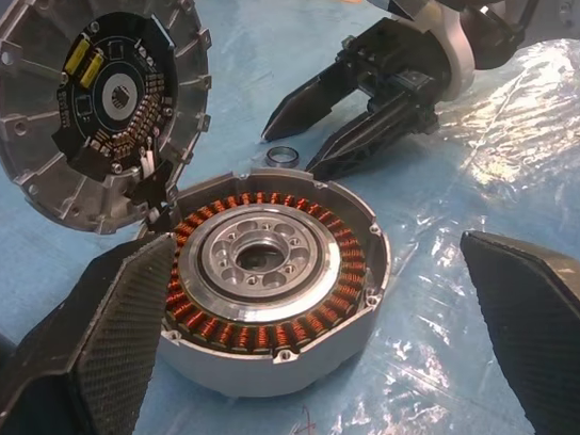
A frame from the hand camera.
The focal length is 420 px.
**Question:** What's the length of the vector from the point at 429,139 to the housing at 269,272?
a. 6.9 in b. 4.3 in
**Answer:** a.

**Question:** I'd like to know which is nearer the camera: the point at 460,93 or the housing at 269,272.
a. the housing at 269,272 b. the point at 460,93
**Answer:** a.

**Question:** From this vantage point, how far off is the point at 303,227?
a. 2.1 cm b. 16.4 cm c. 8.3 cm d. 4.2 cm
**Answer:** b.

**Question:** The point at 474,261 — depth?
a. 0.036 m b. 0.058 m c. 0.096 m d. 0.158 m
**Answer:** c.

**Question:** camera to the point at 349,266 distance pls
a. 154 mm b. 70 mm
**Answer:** a.

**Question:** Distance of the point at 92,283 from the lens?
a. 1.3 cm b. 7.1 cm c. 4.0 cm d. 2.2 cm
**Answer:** b.

